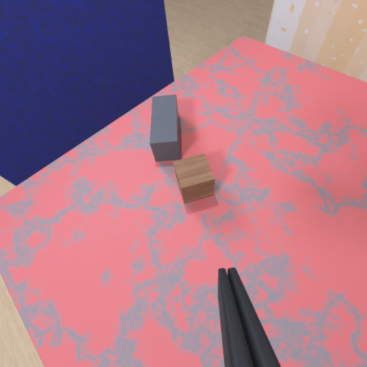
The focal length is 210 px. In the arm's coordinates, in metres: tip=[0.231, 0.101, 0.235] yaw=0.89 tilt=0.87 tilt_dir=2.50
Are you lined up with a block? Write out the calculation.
Block: pixel (165, 128)
Going straight down, the gripper lands at: (212, 298)
Offset right in the picture: about -0.052 m
Offset up in the picture: about 0.227 m
Picture right, in the arm's axes = (cos(yaw), sin(yaw)) = (cos(0.89), sin(0.89)) = (0.629, 0.777)
Picture up, in the arm's axes = (-sin(yaw), cos(yaw)) = (-0.777, 0.629)
Move = offset right * picture right + offset up * picture up = -0.052 * (0.629, 0.777) + 0.227 * (-0.777, 0.629) = (-0.209, 0.102) m
New position = tip + move = (0.231, 0.101) + (-0.209, 0.102) = (0.022, 0.203) m
Distance to move = sqrt((-0.209)^2 + 0.102^2) = 0.233 m
Lined up (within 0.02 m)? 0.233 >= 0.02, so no
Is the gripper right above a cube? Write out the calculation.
Cube: pixel (194, 178)
Going straight down, the gripper lands at: (212, 298)
Offset right in the picture: about -0.011 m
Offset up in the picture: about 0.135 m
Picture right, in the arm's axes = (cos(yaw), sin(yaw)) = (cos(0.89), sin(0.89)) = (0.629, 0.777)
Picture up, in the arm's axes = (-sin(yaw), cos(yaw)) = (-0.777, 0.629)
Move = offset right * picture right + offset up * picture up = -0.011 * (0.629, 0.777) + 0.135 * (-0.777, 0.629) = (-0.112, 0.076) m
New position = tip + move = (0.231, 0.101) + (-0.112, 0.076) = (0.119, 0.177) m
Distance to move = sqrt((-0.112)^2 + 0.076^2) = 0.135 m
Lined up (within 0.02 m)? 0.135 >= 0.02, so no
